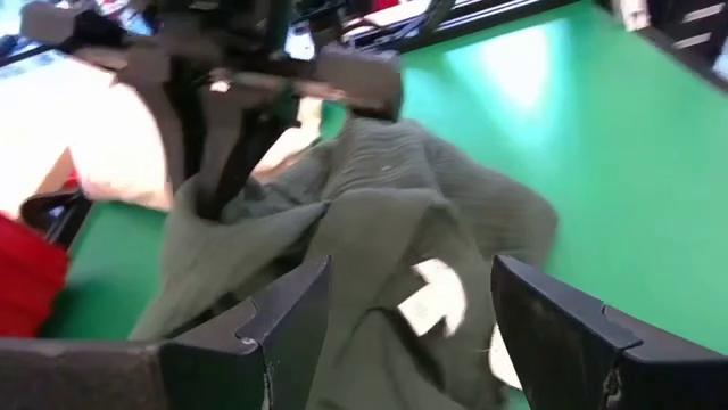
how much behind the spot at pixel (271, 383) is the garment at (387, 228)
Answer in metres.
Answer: The distance from the camera to the garment at (387, 228) exceeds that to the spot at pixel (271, 383) by 0.140 m.
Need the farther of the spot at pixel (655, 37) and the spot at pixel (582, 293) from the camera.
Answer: Of the pair the spot at pixel (655, 37) and the spot at pixel (582, 293), the one farther out is the spot at pixel (655, 37).
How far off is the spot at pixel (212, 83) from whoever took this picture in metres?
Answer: Measured from the camera, the spot at pixel (212, 83) is 0.173 m away.
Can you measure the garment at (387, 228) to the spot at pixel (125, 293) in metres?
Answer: The segment joining the garment at (387, 228) and the spot at pixel (125, 293) has a length of 0.307 m.
